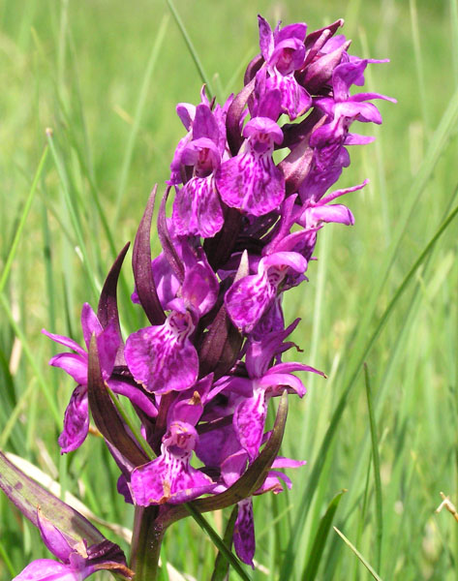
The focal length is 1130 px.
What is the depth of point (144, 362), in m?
0.150
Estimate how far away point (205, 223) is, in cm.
15.1
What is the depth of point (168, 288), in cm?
16.3
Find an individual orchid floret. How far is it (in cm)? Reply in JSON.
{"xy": [172, 337], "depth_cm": 15.1}
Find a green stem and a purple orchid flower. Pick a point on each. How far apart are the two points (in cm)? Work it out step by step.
Green stem: at (146, 543), depth: about 15.8 cm
Purple orchid flower: at (80, 377), depth: about 15.9 cm
Offset in the image plane: about 2.5 cm
Depth offset = 15.9 - 15.8 = 0.1 cm
Total distance = sqrt(offset in the image plane^2 + depth offset^2) = sqrt(2.5^2 + 0.1^2) = 2.5 cm
